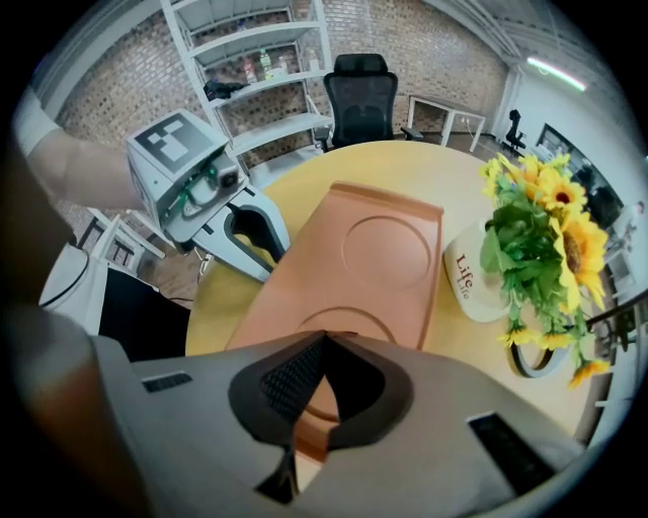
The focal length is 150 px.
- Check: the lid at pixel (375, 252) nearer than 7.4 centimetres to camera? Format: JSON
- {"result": false}
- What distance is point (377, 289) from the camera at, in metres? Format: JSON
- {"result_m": 0.122}
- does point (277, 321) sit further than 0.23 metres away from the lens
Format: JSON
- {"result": false}
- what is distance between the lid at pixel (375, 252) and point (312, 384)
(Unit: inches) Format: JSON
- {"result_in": 4.6}
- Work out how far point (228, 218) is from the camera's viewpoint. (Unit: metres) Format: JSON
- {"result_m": 0.148}
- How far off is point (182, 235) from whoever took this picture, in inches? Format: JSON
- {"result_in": 4.6}
